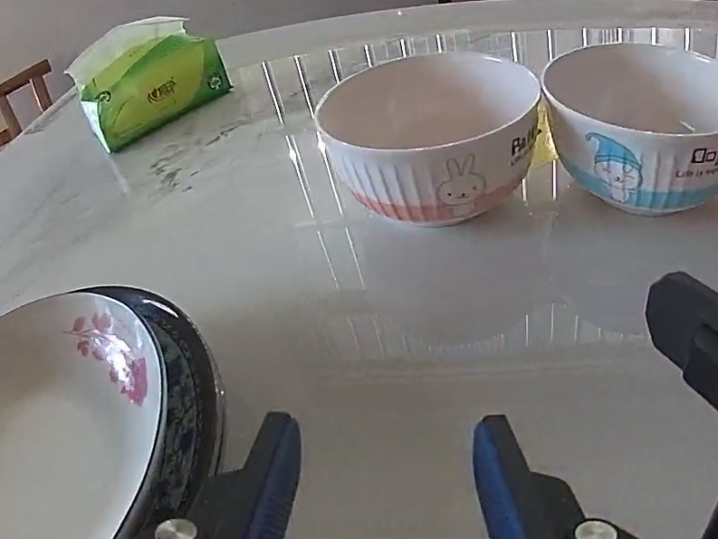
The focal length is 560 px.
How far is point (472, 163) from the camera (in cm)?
23.4
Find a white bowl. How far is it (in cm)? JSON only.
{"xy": [462, 117], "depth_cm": 30.9}
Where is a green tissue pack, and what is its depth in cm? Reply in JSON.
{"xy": [145, 72], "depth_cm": 44.3}
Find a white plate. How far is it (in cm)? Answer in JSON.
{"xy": [29, 444], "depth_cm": 21.0}
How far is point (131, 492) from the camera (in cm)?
18.3
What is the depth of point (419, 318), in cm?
24.3
